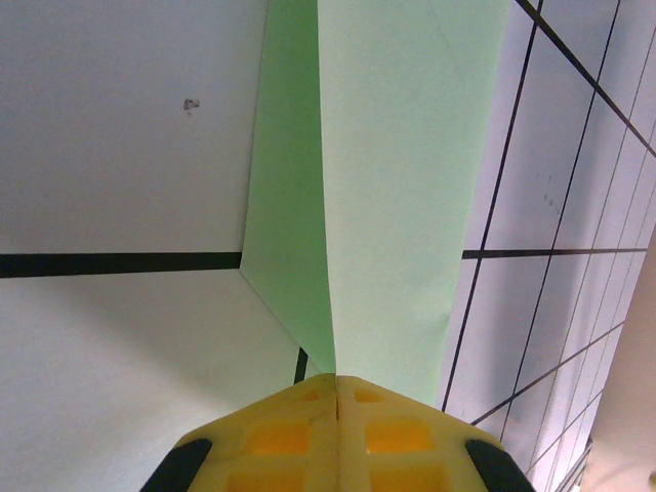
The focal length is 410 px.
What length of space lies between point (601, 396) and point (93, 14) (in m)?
0.701

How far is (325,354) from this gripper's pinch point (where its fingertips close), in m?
0.024

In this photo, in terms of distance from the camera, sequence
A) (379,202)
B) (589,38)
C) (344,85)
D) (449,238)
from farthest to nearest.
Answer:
(589,38), (449,238), (379,202), (344,85)

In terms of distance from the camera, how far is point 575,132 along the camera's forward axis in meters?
0.229

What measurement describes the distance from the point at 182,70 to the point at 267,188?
0.029 metres

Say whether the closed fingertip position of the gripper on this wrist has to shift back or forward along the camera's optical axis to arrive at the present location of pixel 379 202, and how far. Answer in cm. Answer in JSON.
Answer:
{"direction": "forward", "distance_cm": 3.0}

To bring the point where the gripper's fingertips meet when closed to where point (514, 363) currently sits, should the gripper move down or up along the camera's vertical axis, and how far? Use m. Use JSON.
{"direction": "down", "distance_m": 0.039}

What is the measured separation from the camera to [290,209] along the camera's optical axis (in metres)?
0.092

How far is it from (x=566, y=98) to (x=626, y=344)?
21.10 inches

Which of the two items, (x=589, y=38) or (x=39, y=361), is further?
(x=589, y=38)

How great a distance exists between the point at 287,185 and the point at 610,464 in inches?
29.66

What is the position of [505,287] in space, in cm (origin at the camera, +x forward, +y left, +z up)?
(21.3, -9.5, -2.1)

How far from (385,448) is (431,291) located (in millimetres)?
93

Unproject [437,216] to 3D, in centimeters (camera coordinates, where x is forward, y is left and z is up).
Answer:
(14.9, -4.1, 1.2)

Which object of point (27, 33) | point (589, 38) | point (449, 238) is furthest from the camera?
point (589, 38)

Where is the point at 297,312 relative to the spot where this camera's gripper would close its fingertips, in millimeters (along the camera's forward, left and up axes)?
(10, 9, 18)

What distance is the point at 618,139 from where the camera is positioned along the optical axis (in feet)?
0.976

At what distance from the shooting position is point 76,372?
0.075m

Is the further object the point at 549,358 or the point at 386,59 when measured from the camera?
the point at 549,358

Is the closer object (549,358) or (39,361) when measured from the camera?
(39,361)

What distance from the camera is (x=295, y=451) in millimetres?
73

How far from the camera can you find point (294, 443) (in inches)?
2.86

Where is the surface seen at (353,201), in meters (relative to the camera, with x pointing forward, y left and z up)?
(0.115, -0.008, 0.013)

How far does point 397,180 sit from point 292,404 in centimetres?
7.7

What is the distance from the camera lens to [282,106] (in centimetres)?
8.8

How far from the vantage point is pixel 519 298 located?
0.760 ft

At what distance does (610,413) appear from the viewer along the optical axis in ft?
1.970
